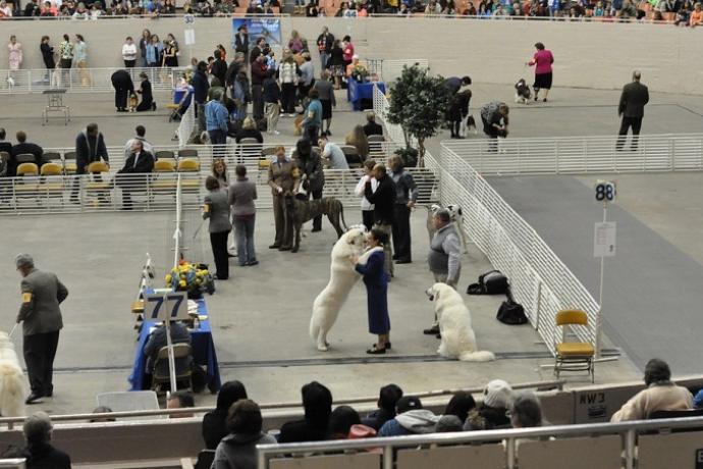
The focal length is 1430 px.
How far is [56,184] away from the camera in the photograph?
2306 cm

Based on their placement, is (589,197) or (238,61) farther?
(238,61)

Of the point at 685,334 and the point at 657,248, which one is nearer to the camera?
the point at 685,334

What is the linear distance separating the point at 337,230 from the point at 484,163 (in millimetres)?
6235

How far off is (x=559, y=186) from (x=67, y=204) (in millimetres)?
8437

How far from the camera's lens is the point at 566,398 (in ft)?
37.9

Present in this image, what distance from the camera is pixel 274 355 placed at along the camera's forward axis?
15.9 m

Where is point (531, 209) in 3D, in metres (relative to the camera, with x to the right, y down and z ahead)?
(2.90, -0.40, 23.06)

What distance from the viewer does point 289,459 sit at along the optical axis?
8.73 meters

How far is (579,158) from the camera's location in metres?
26.2

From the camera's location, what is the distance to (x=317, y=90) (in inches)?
1101

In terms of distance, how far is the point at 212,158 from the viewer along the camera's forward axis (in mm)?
24766

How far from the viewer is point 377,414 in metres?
10.4

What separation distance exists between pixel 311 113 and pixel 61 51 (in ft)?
45.6

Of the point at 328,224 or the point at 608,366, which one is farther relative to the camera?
the point at 328,224

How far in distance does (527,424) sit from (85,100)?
2835 centimetres

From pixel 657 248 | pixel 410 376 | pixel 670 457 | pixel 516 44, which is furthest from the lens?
pixel 516 44

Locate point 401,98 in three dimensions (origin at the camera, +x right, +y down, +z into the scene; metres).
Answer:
(0.87, -2.33, 24.52)

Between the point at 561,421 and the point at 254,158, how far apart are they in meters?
14.1

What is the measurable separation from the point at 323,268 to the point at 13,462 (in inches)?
441

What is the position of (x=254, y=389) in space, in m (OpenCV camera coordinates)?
(-1.00, 1.60, 14.71)

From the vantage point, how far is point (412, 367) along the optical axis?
50.5ft

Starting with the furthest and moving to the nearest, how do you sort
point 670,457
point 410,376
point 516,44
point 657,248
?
point 516,44 > point 657,248 > point 410,376 > point 670,457
